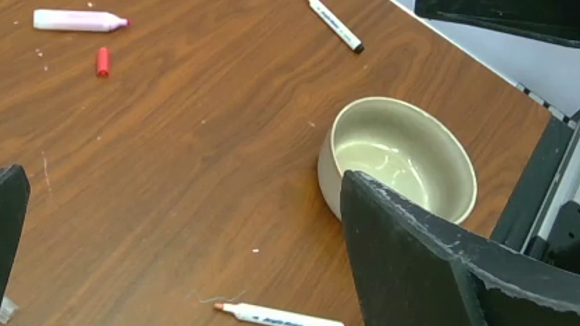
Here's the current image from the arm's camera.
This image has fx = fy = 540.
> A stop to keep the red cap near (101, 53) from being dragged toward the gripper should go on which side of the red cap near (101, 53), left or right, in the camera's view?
right
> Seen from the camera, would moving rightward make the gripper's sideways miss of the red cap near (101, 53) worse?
yes
